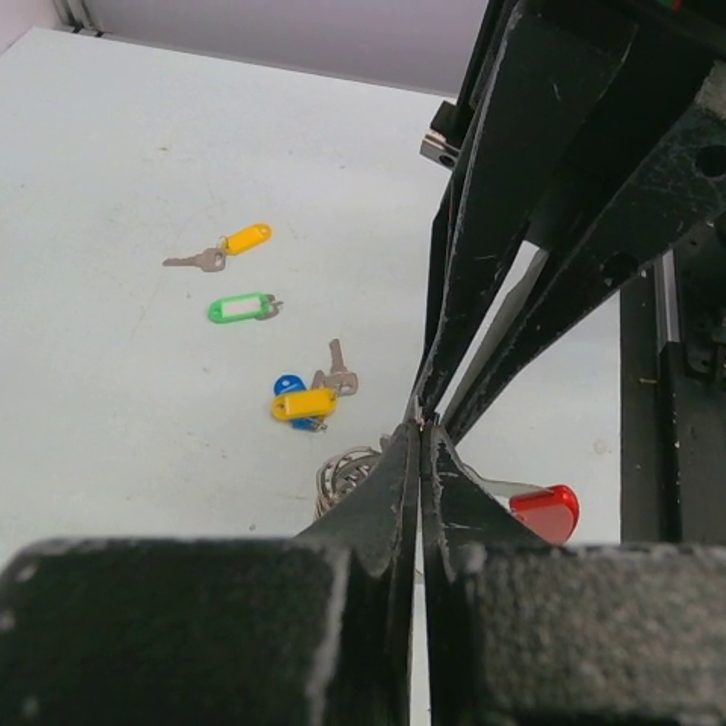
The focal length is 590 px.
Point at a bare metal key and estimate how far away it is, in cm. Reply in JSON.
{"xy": [210, 260], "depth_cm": 51.5}
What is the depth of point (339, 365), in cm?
46.7
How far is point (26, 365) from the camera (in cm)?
44.7
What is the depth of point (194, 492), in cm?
40.3
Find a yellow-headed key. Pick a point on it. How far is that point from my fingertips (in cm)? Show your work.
Where the fingertips would meet: at (418, 437), depth ≈ 14.9 cm
Yellow-headed key: at (318, 401), depth ≈ 43.9 cm
Ahead = object depth − fingertip depth = 43.9 − 14.9 = 29.0 cm
Right of the fingertips ≈ -7.8 cm
Down from the fingertips ≈ 0.8 cm
Distance = √(ahead² + right² + down²) = √(29.0² + (-7.8)² + 0.8²) = 30.0 cm
